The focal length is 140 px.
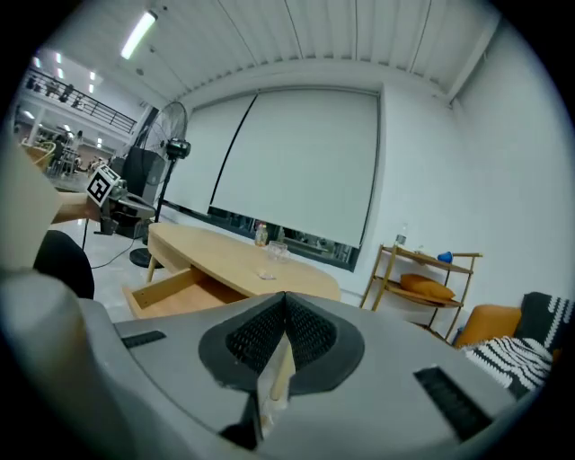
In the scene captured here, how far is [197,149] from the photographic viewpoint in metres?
1.75

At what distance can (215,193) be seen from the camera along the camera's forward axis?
1.55 m

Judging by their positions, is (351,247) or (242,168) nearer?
(351,247)

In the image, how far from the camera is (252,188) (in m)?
1.42

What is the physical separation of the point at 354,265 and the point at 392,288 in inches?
21.70

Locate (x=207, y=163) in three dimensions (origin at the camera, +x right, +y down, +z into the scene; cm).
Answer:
(-113.3, -89.6, 164.2)

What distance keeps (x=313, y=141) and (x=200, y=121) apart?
220.0 cm

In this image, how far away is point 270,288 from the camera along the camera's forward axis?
0.35 m

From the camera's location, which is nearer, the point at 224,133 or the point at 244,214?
the point at 244,214

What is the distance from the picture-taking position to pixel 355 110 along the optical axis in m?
1.18

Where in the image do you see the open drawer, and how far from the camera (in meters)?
(172, 288), 0.309 meters

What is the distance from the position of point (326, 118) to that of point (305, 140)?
1.316ft

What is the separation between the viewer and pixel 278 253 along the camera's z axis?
631mm

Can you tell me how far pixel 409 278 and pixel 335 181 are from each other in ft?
3.28

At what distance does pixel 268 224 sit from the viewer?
4.556ft

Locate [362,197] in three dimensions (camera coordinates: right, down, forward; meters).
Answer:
(0.685, -0.278, 1.133)

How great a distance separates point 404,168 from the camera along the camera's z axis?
2.796 ft

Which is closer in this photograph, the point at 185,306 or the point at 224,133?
the point at 185,306
